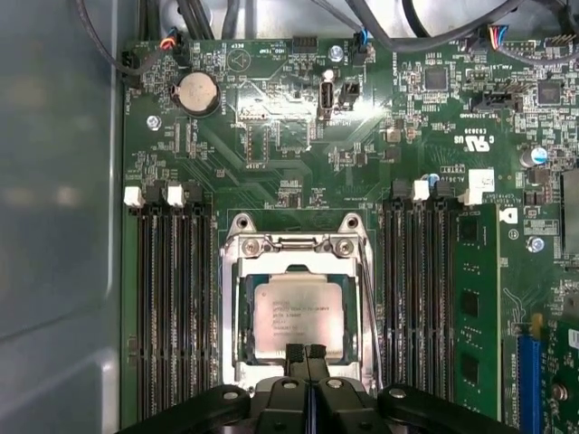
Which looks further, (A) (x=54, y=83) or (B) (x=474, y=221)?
(B) (x=474, y=221)

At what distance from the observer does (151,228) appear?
0.180m

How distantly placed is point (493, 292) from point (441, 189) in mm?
49

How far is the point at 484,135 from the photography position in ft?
0.599

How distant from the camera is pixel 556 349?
157 millimetres

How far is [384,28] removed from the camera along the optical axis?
199 mm

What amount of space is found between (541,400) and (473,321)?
53mm

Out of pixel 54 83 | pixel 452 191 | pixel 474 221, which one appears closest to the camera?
pixel 54 83

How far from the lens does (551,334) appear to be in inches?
6.35

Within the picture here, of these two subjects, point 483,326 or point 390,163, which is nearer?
point 483,326

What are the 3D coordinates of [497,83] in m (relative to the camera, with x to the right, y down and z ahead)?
(0.108, -0.071, 0.183)

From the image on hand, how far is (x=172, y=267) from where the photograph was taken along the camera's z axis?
0.182 meters

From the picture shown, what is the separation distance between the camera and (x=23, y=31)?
0.123 metres

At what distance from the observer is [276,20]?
200mm

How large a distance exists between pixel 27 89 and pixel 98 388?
136 mm

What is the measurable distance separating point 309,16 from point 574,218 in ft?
0.566

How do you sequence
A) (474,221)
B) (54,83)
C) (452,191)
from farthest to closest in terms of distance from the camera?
(452,191) → (474,221) → (54,83)

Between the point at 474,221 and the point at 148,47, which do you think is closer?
the point at 474,221

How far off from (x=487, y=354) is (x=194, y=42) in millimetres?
205

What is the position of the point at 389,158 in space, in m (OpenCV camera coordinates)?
(0.052, -0.032, 0.183)

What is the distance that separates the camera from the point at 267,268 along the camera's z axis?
0.175m

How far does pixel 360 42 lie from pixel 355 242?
9.5 centimetres

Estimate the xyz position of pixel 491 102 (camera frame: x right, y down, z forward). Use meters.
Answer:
(0.102, -0.059, 0.177)
